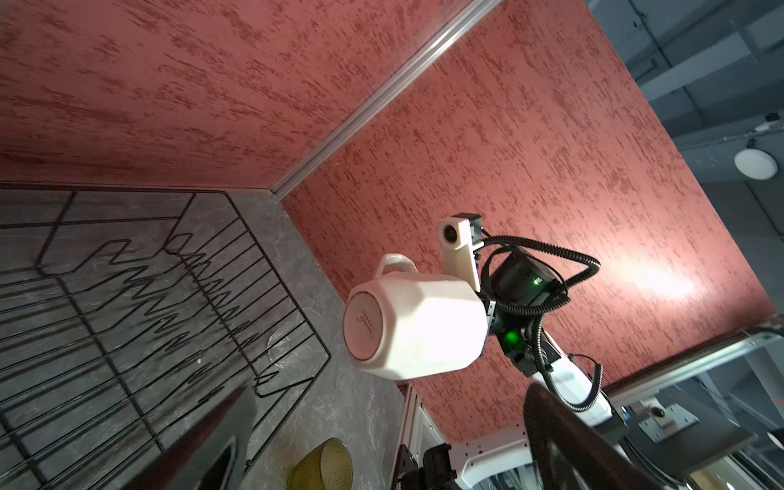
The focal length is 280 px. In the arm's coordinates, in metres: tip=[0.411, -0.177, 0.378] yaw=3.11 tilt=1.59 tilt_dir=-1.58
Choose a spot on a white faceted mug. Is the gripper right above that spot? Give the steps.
White faceted mug: at (415, 327)
Spot straight below the gripper: below the picture
Error right in the picture: about 0.046 m
Error up in the picture: about 0.086 m
Picture right, in the arm's axes = (cos(yaw), sin(yaw)) = (cos(3.11), sin(3.11)) = (-1.000, 0.032)
Picture up, in the arm's axes = (-sin(yaw), cos(yaw)) = (-0.032, -1.000)
Move = error right * picture right + error up * picture up = 0.046 * (-1.000, 0.032) + 0.086 * (-0.032, -1.000) = (-0.049, -0.085) m
New position = tip + move = (0.411, -0.177) + (-0.049, -0.085) = (0.362, -0.262) m
Distance to move = sqrt((-0.049)^2 + (-0.085)^2) = 0.098 m
Lined up (within 0.02 m)? 0.098 >= 0.02, so no
